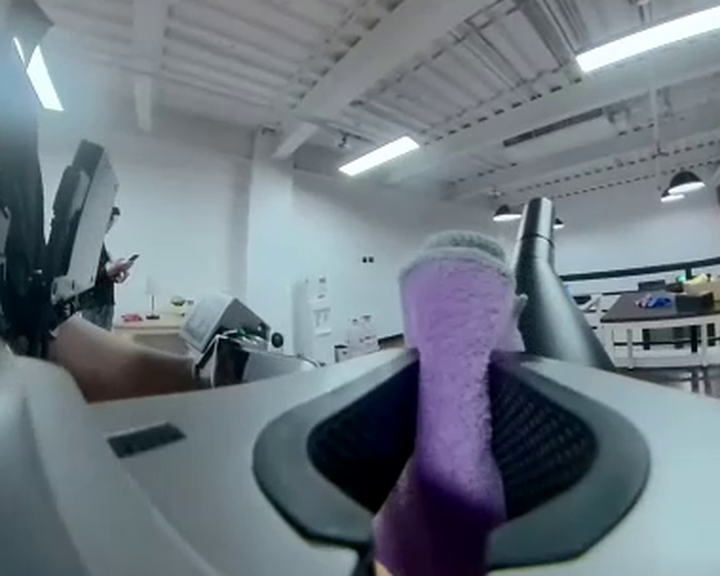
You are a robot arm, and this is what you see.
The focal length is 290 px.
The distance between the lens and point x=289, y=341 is 3.74 m.
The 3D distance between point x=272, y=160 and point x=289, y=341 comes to 2.24 m.
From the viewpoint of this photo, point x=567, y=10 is 1.00 m away.
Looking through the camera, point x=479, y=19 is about 1.34 m away.
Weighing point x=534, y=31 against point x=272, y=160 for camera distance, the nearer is point x=534, y=31.
